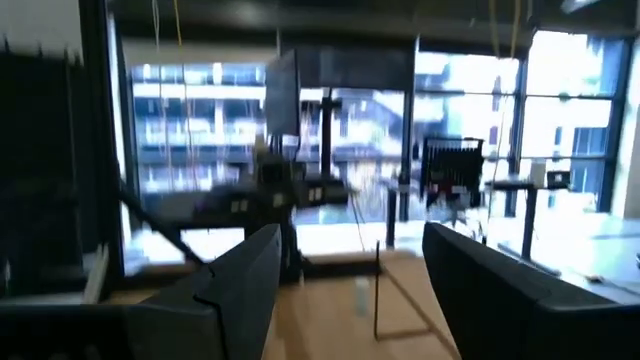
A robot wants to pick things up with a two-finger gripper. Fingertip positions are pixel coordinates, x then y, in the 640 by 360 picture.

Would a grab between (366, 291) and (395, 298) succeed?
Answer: No

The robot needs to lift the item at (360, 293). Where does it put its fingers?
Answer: [[351, 294], [372, 298]]

